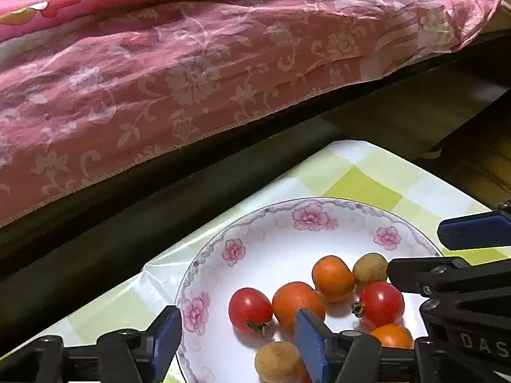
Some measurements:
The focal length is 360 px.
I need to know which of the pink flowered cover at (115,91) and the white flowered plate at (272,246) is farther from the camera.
The white flowered plate
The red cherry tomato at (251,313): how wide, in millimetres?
Approx. 28 millimeters
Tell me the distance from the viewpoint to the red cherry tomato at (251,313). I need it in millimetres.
Approx. 210 millimeters
